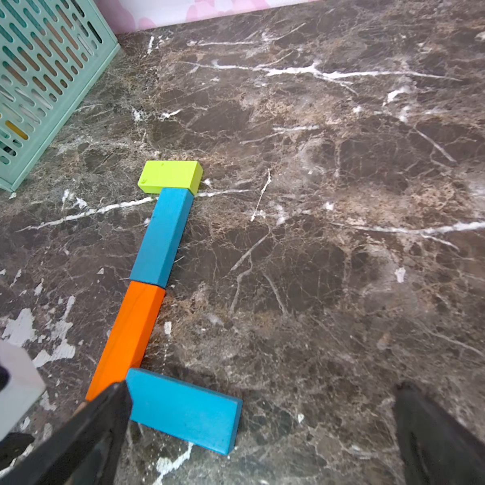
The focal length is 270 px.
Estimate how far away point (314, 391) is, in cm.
18.8
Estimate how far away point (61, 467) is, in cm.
6.4
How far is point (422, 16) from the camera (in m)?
0.302
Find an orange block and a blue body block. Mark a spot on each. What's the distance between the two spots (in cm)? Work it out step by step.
Orange block: pixel (134, 324), depth ≈ 22.1 cm
Blue body block: pixel (188, 411), depth ≈ 18.7 cm
Gap across the image ≈ 7.0 cm
Depth gap = 22.1 − 18.7 = 3.4 cm
Total distance = √(gap across the image² + depth gap²) = √(7.0² + 3.4²) = 7.8 cm
